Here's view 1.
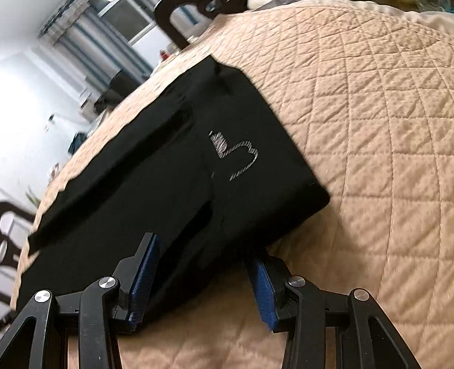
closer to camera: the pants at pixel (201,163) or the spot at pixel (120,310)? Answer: Looking at the pants at pixel (201,163) and the spot at pixel (120,310), what sits nearer the lens is the spot at pixel (120,310).
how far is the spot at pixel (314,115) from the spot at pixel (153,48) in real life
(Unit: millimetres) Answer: The direct distance between the spot at pixel (153,48) and the spot at pixel (314,115) works out to 4247 mm.
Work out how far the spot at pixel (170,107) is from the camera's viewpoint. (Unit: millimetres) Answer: The estimated depth of the spot at pixel (170,107) from the camera is 265 mm.
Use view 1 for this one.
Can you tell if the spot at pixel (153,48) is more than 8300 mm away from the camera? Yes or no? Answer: no
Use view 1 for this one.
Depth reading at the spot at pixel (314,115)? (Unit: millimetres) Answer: Seen from the camera, the spot at pixel (314,115) lies at a depth of 157 mm.
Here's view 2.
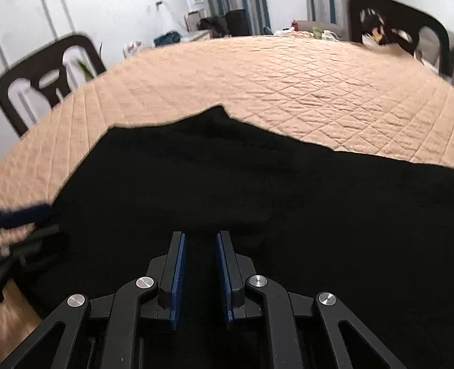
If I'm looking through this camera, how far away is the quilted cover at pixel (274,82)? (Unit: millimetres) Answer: The camera's distance to the quilted cover at pixel (274,82) comes out to 292 mm.
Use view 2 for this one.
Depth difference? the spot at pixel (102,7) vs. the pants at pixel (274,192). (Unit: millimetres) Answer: The distance from the camera to the spot at pixel (102,7) exceeds that to the pants at pixel (274,192) by 1116 mm.
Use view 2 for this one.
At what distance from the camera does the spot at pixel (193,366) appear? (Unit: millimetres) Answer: Measured from the camera, the spot at pixel (193,366) is 84 mm away.
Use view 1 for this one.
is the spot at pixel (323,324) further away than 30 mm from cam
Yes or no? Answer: yes
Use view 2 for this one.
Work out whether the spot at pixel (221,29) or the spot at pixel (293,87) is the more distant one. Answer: Depth comparison of the spot at pixel (221,29) and the spot at pixel (293,87): the farther is the spot at pixel (221,29).
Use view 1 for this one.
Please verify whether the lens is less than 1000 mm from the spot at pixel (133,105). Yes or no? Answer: yes
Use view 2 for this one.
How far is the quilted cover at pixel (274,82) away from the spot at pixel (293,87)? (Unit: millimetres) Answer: From the quilted cover at pixel (274,82) to the spot at pixel (293,87) it is 33 mm.
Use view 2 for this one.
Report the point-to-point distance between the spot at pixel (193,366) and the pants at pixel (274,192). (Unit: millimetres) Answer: The pants at pixel (274,192) lie at a distance from the spot at pixel (193,366) of about 113 mm.
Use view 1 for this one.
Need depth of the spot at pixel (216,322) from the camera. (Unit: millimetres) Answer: From the lens, the spot at pixel (216,322) is about 110 mm away.
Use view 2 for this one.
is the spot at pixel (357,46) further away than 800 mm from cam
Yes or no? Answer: no
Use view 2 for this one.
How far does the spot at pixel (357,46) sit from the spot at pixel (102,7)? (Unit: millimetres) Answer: The direct distance between the spot at pixel (102,7) and the spot at pixel (357,46) works out to 1970 mm.
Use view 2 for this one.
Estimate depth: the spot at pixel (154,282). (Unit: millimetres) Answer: The estimated depth of the spot at pixel (154,282) from the camera is 75 mm.
